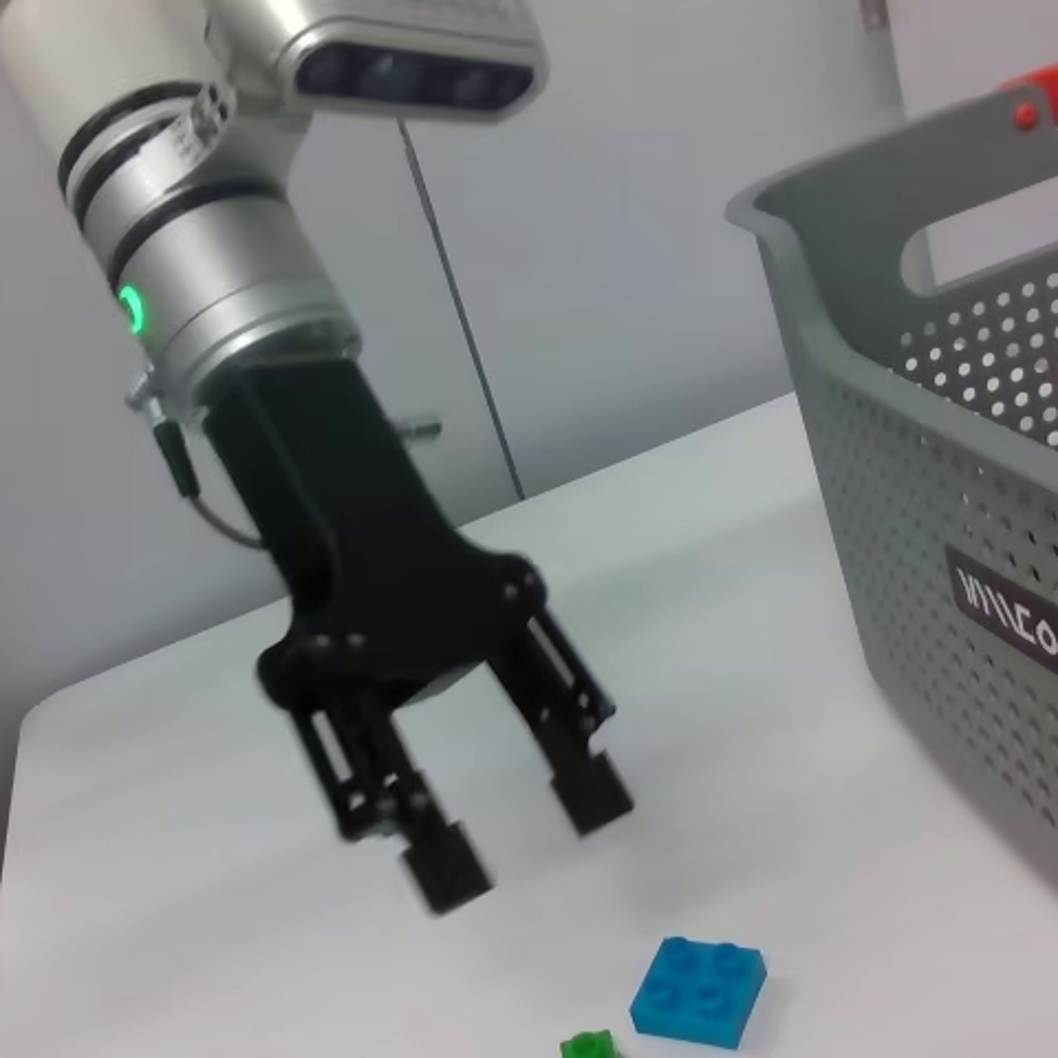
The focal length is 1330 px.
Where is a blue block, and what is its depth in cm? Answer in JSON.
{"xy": [697, 992], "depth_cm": 39.7}
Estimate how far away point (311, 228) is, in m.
0.77
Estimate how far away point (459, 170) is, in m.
0.77
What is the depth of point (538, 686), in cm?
38.0
